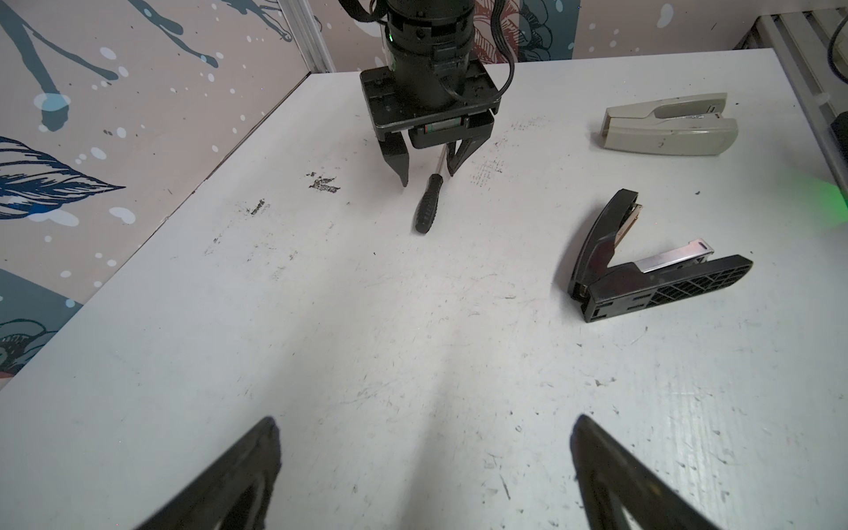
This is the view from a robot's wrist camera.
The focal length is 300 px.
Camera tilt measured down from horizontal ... 53 degrees
